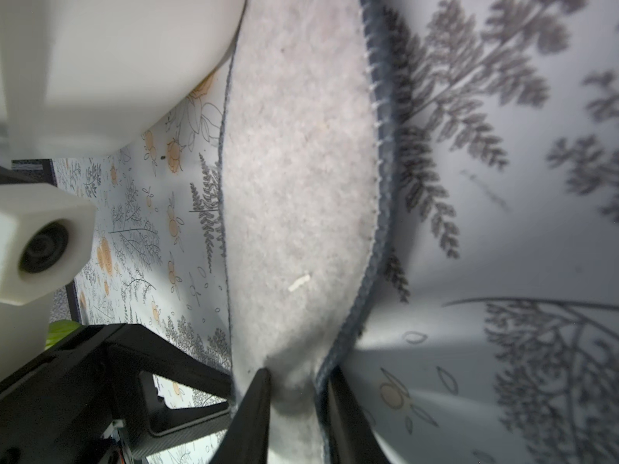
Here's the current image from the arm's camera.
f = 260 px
**Question:** what's the gap in depth from the spot at pixel x=387, y=172 to the spot at pixel x=104, y=190
Report lengths in mm. Digits only.
**Answer:** 200

**Question:** what's the gap in depth from the spot at pixel x=411, y=371 to the spot at pixel x=211, y=251
Report lengths in mm. Digits only.
**Answer:** 65

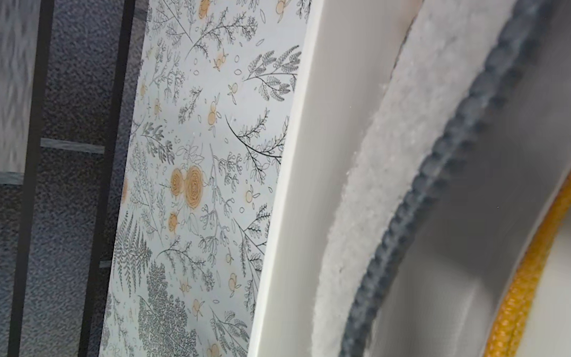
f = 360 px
**Question:** what's the gap in depth from the spot at pixel x=266, y=342 to the spot at pixel x=269, y=47
Report lengths in mm. Digits only.
**Answer:** 135

**Question:** what's the gap in depth from the spot at pixel x=5, y=22 to the spot at pixel x=60, y=350
Report lengths in mm. Digits only.
**Answer:** 122

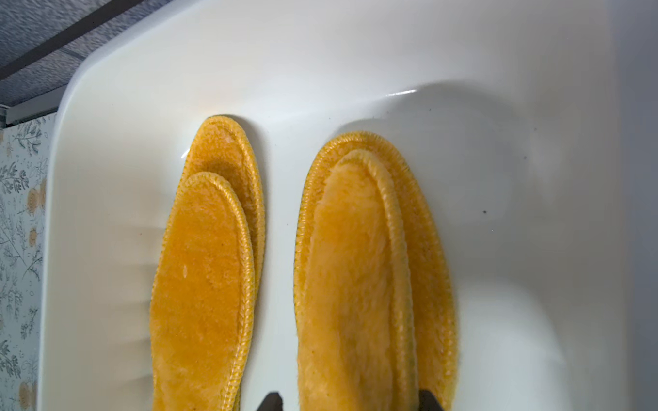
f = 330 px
**Question:** what's the gap in depth from the spot at pixel x=352, y=384 to the spot at pixel x=334, y=112
Report lengths in mm. Digits only.
**Answer:** 75

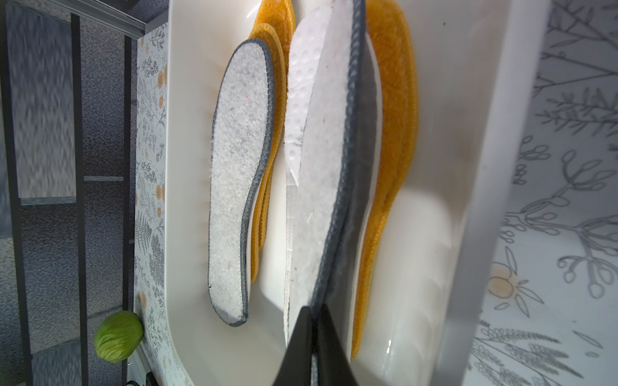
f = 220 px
**Question:** what's the gap in depth from the spot at pixel x=264, y=80 to the spot at pixel x=188, y=325
Report lengths in mm. Digits only.
**Answer:** 58

